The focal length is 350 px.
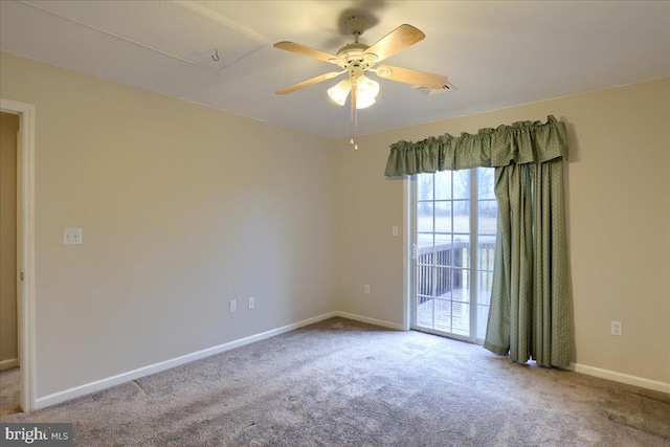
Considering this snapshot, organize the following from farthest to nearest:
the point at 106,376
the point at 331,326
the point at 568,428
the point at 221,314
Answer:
the point at 331,326 → the point at 221,314 → the point at 106,376 → the point at 568,428

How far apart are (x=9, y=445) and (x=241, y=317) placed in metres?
1.85

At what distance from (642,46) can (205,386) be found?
378 centimetres

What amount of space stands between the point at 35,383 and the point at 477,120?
4222mm

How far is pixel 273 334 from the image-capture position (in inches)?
153

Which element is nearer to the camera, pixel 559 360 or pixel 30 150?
pixel 30 150

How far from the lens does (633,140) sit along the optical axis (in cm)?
273

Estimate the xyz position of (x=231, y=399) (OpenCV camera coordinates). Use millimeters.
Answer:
(-746, 1272, 2520)

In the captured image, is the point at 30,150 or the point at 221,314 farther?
the point at 221,314

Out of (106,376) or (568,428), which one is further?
(106,376)

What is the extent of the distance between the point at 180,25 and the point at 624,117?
3.27 meters

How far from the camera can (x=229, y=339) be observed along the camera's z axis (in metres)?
3.49

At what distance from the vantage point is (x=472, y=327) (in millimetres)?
3648

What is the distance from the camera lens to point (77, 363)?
2.55m

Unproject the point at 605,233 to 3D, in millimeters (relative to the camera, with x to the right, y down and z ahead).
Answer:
(2223, 86, 2861)

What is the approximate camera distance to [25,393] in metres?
2.32

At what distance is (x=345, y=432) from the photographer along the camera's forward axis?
2125 mm

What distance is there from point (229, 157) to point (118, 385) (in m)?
2.17

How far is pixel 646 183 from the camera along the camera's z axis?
8.82ft

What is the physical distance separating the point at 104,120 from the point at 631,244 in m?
4.23

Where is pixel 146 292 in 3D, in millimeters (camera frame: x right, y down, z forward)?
(-1578, 577, 2910)

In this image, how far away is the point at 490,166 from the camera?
11.0 ft

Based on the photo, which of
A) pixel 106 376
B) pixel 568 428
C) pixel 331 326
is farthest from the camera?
pixel 331 326
